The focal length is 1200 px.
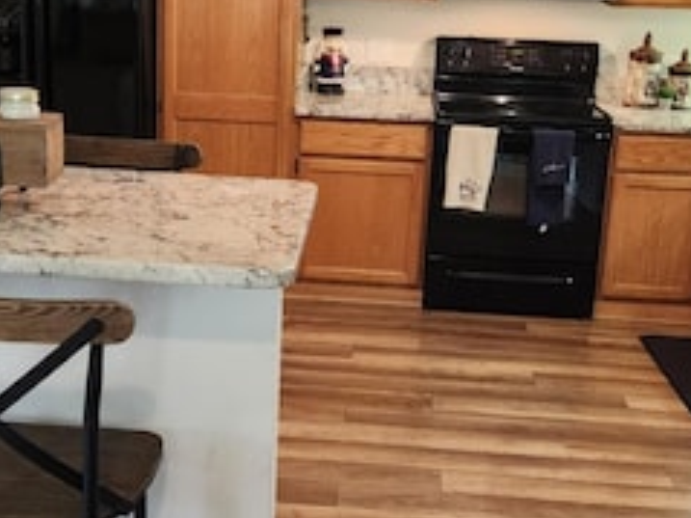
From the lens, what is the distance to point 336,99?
541 centimetres

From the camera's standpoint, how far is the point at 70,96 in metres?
4.88

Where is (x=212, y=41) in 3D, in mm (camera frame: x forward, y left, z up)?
(5096, 566, 921)

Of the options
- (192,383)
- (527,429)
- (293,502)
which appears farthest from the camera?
(527,429)

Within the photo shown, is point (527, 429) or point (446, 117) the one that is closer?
point (527, 429)

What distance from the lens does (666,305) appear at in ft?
17.4

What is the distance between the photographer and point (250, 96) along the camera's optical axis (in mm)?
5143

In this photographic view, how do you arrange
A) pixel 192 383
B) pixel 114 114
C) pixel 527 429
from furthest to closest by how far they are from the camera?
1. pixel 114 114
2. pixel 527 429
3. pixel 192 383

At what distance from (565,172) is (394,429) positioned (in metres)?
1.57

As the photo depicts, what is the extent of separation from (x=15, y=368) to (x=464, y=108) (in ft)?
11.1

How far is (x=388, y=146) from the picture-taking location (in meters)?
5.20

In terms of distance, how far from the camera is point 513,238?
5229 millimetres

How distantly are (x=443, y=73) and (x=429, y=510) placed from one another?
265 centimetres

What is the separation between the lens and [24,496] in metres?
1.96

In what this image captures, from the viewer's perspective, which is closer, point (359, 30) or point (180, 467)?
point (180, 467)

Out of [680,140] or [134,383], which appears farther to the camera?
[680,140]

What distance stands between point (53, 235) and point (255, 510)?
2.14 ft

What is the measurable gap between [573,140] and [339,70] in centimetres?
115

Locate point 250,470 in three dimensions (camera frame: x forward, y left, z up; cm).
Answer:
(227, 18, -40)

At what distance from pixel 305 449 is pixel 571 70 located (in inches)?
101

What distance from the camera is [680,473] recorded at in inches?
152

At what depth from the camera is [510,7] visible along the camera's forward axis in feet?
18.4

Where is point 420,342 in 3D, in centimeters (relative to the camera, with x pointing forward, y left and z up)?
(495, -31, -34)
